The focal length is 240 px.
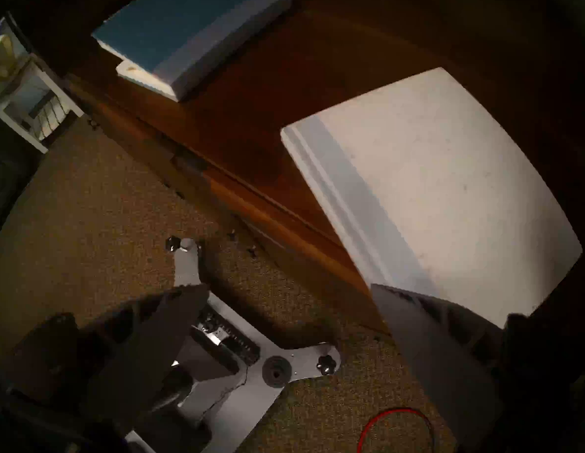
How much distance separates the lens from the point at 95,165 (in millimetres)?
1245

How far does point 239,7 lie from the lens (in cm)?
27.2

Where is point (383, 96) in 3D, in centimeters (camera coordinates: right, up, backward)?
(8.8, 12.6, -22.0)

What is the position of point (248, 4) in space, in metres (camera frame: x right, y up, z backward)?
(-0.059, 0.300, -0.275)

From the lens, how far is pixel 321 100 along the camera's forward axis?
24.9 centimetres

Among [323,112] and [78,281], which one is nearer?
[323,112]

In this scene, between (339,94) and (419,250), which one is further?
(339,94)

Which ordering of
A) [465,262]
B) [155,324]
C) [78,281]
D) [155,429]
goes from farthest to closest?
1. [78,281]
2. [155,429]
3. [465,262]
4. [155,324]

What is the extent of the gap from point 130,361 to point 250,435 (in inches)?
40.41

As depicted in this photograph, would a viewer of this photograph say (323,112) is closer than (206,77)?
Yes

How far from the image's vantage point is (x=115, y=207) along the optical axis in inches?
44.71

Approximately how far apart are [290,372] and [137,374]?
2.657 feet

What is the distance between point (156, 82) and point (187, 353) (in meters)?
0.766

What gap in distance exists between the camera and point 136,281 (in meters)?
1.004

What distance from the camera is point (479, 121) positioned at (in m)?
0.202

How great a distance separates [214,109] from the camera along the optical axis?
10.26 inches

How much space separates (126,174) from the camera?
3.918 feet

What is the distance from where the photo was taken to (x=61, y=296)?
3.283ft

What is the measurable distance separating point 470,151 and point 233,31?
30.0 cm

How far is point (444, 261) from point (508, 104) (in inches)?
9.07

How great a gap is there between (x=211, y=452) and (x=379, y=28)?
1.183m

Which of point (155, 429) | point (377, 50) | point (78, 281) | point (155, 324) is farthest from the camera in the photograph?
point (78, 281)

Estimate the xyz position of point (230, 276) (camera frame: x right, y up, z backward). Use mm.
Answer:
(-256, -204, -971)
